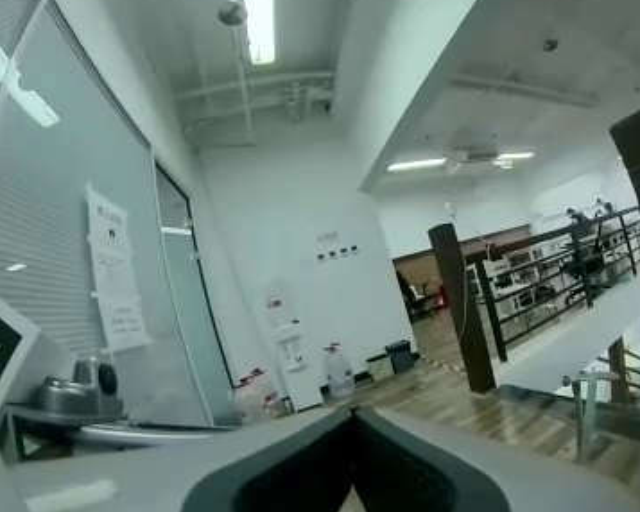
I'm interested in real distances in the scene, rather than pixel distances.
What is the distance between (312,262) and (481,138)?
4.716 meters

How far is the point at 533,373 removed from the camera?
61.99 inches

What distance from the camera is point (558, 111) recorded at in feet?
13.125

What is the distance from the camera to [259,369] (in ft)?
8.515

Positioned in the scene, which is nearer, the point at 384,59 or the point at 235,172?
the point at 384,59

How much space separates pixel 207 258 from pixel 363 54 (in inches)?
96.81

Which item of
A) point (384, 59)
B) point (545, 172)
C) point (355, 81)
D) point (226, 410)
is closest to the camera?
point (384, 59)

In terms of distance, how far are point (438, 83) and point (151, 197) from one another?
78.36 inches

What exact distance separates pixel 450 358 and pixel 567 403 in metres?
1.514

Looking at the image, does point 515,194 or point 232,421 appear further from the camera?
point 515,194

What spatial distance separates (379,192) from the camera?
5.495 metres

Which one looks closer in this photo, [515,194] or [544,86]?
[544,86]

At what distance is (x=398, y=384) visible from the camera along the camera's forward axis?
2.348m

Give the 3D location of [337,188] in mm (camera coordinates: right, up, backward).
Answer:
(201, 792, -3151)

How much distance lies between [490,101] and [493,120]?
0.808 metres

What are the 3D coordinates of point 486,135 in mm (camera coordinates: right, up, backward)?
(3432, 2642, -4875)

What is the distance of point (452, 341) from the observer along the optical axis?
3133 mm

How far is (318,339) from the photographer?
108.34 inches

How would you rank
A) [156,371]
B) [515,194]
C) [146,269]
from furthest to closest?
[515,194]
[146,269]
[156,371]

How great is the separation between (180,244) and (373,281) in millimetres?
1977

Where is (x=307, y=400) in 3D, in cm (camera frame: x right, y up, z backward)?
(-14.7, -138.9, -241.9)

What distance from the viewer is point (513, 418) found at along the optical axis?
45.62 inches

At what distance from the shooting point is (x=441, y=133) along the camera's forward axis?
15.253 feet
